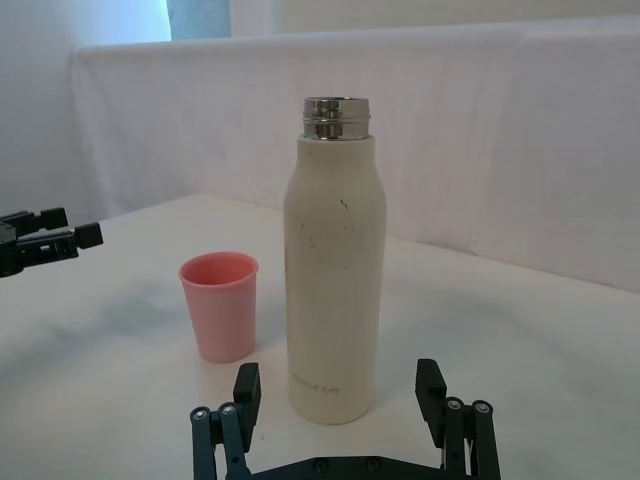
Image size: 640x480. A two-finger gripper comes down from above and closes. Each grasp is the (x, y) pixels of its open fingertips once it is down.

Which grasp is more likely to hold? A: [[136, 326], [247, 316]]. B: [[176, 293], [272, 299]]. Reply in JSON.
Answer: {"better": "B", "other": "slips"}

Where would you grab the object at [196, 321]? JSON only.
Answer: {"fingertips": [[170, 304], [271, 291]]}

